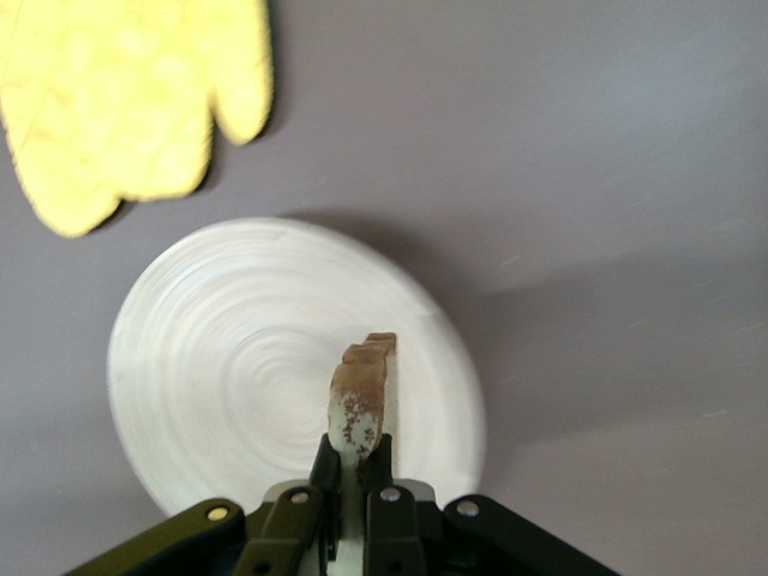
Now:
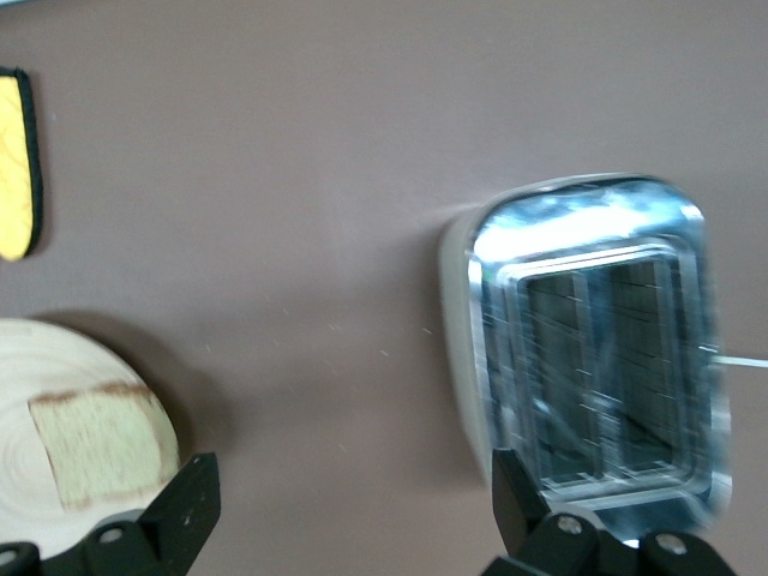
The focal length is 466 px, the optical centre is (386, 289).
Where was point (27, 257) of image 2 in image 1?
[261, 136]
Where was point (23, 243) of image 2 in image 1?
[259, 114]
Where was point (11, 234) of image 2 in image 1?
[244, 102]
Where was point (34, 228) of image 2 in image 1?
[273, 94]
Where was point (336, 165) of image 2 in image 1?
out of view
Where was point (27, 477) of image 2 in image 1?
[280, 419]
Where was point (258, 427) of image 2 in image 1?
[588, 373]
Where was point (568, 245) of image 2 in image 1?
out of view
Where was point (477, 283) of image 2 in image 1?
out of view
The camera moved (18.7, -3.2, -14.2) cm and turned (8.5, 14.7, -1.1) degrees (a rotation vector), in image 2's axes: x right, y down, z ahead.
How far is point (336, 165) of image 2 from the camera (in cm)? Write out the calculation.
Same point in image 1: out of view, so can't triangulate
Depth ~ 45.8 cm
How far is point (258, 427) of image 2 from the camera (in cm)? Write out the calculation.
Same point in image 1: (588, 373)
Lens distortion: small
Corrected for the turn = (588, 373) rotated by (-8.5, -14.7, 1.1) degrees = (460, 441)
Disparity in x = 460 - 258 = 202 px
Pixels from centre = 460 - 386 = 74 px
Depth = (focal length * move right - pixels from centre * move ahead) / disparity = (466 * 18.7 - 74 * (-14.2)) / 202 = (8714.2 - (-1050.8)) / 202 = 9765 / 202 = 48.3 cm
